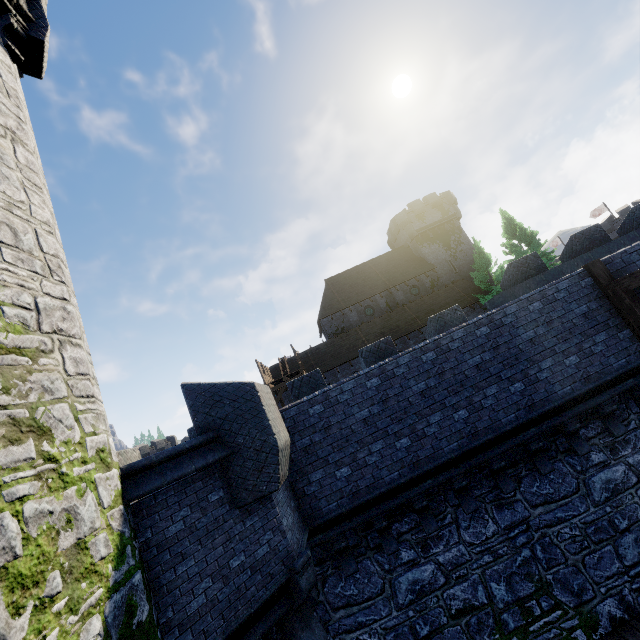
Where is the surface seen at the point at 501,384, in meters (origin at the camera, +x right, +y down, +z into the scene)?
(4.30, 1.53, 7.58)

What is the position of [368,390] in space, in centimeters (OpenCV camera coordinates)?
(116, 169, 766)

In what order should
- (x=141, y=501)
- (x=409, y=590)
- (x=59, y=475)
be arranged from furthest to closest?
1. (x=409, y=590)
2. (x=141, y=501)
3. (x=59, y=475)

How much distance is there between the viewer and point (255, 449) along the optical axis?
211 inches

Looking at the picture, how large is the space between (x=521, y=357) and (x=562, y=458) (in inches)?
99.7

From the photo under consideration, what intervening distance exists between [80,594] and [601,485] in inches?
389

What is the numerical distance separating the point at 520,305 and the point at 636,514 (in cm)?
526

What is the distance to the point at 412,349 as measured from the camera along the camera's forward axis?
25.8 ft

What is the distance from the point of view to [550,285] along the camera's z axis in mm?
8156

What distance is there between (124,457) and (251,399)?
686cm

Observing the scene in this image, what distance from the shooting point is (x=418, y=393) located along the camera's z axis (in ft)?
24.9

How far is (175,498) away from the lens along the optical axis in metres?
4.70

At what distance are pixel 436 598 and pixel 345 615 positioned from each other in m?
2.01

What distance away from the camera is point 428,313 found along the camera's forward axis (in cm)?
3425

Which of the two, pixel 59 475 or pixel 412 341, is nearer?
pixel 59 475

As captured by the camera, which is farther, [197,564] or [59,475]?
[197,564]

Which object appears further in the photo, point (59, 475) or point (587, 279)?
point (587, 279)

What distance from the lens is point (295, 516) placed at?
651 cm

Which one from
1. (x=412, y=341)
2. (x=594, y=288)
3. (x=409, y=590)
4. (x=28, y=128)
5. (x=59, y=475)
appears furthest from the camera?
(x=412, y=341)

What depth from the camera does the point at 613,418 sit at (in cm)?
763

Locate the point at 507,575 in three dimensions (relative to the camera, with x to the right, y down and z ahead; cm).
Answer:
(411, 560, 702)

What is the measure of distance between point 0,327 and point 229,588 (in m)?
4.48

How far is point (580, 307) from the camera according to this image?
798 centimetres
